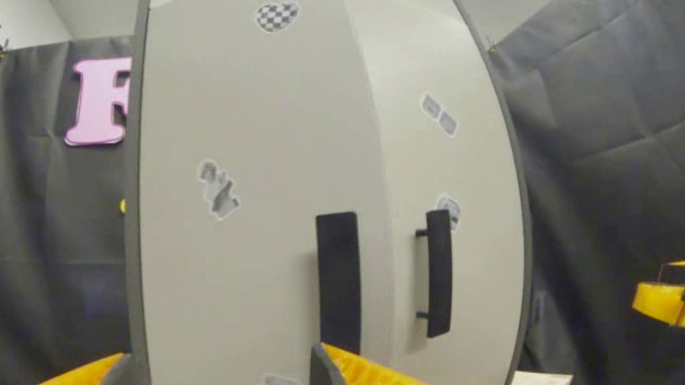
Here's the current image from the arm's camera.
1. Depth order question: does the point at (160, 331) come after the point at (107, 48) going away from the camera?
Nope
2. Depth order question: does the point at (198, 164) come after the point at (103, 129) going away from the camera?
Nope
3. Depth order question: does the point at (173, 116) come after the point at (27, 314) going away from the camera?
Nope
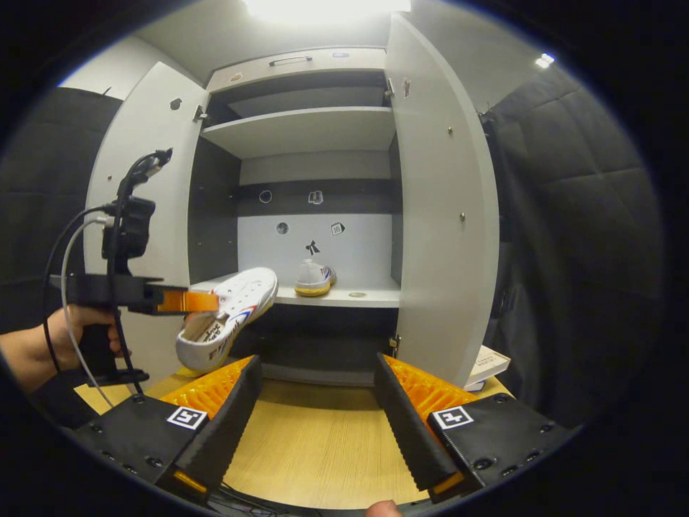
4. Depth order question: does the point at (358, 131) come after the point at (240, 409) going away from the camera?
Yep
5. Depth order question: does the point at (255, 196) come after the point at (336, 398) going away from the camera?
Yep
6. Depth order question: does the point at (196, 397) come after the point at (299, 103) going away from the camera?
Nope
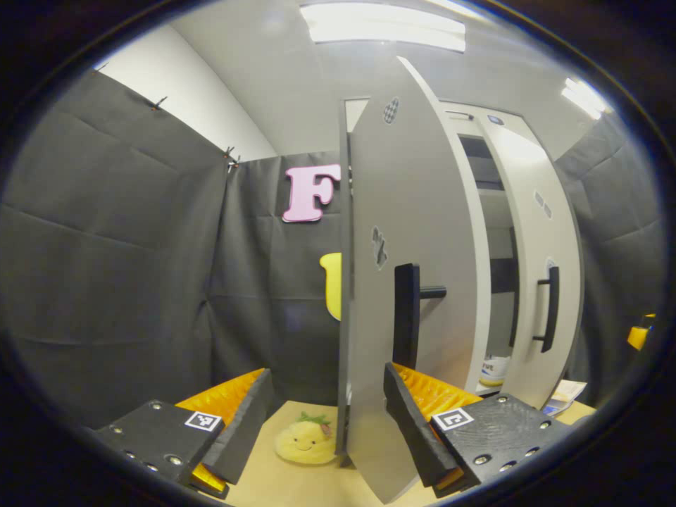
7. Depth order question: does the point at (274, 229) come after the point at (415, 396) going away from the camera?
Yep
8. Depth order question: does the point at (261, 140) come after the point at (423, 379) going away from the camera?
Yep
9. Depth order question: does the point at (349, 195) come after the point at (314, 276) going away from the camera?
Nope
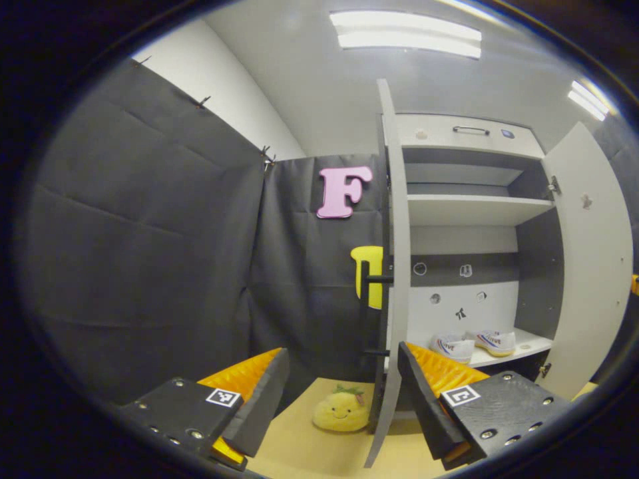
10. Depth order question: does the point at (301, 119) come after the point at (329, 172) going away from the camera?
Yep
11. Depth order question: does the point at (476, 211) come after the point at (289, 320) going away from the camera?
Nope
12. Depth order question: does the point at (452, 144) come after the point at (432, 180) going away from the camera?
Nope
